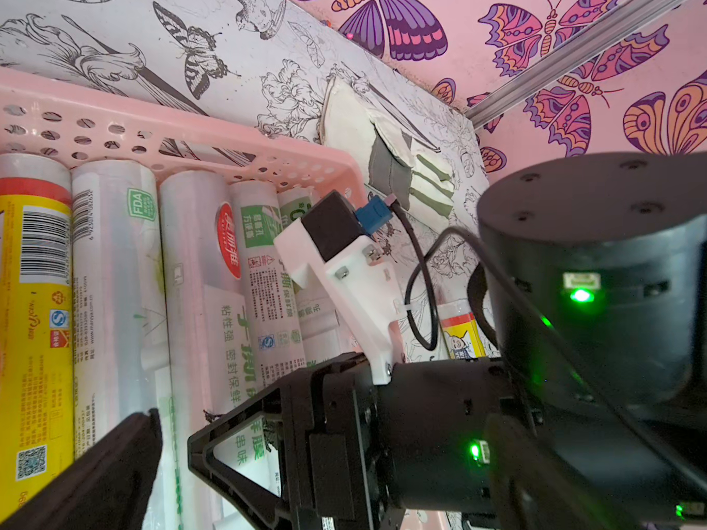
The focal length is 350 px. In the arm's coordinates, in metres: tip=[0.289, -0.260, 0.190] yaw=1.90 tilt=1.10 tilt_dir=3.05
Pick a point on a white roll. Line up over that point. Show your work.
White roll: at (121, 330)
Going straight down, the gripper lands at: (172, 433)
Offset right in the image ≈ -0.036 m
Offset up in the image ≈ 0.046 m
Image right, in the arm's axes = (cos(yaw), sin(yaw)) = (cos(1.90), sin(1.90)) = (-0.323, 0.946)
Image up, in the arm's axes = (-sin(yaw), cos(yaw)) = (-0.946, -0.323)
Move = offset right × image right + offset up × image up = -0.036 × (-0.323, 0.946) + 0.046 × (-0.946, -0.323) = (-0.032, -0.049) m
New position = tip + move = (0.289, -0.260) + (-0.032, -0.049) = (0.257, -0.309) m
Length of the move = √((-0.032)² + (-0.049)²) = 0.059 m
Lined up before the move (within 0.02 m)? 0.059 ≥ 0.02, so no
